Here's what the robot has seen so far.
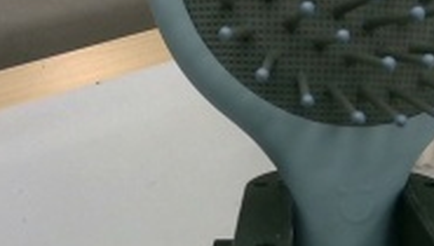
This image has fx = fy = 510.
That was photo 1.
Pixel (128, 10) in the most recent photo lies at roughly 80.4 inches from the camera.
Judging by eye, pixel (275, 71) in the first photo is 3.4 inches from the camera.
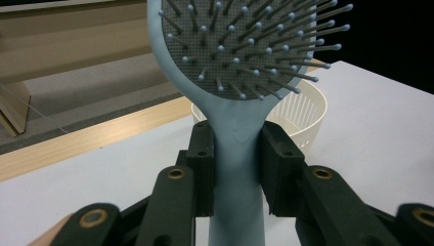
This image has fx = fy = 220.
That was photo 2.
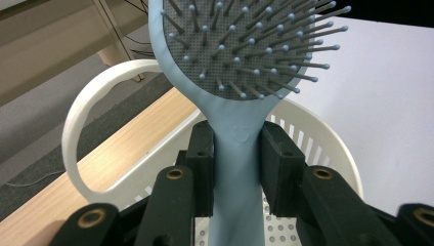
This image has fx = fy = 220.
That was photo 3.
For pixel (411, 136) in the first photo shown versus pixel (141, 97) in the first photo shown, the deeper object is pixel (141, 97) in the first photo shown.
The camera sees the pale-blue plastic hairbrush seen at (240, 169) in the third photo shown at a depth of 3.7 inches.
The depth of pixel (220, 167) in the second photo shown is 3.6 inches.
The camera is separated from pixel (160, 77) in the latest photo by 63.9 inches.
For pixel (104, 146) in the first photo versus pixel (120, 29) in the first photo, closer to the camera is pixel (104, 146) in the first photo.
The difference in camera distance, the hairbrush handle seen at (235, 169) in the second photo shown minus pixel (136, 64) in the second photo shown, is -82.5 inches.
